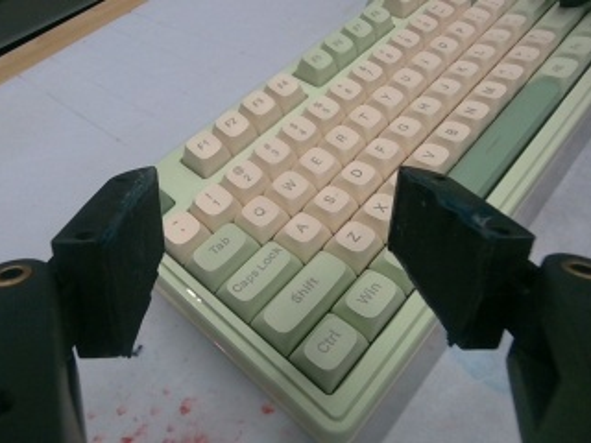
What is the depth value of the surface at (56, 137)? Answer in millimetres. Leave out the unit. 260
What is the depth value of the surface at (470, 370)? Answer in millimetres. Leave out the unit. 156
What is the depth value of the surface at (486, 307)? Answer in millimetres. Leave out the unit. 81
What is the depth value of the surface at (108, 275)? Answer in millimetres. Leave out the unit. 71
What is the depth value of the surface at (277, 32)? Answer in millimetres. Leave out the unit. 320
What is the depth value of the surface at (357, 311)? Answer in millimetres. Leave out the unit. 141
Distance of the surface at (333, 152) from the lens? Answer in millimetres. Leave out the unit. 191
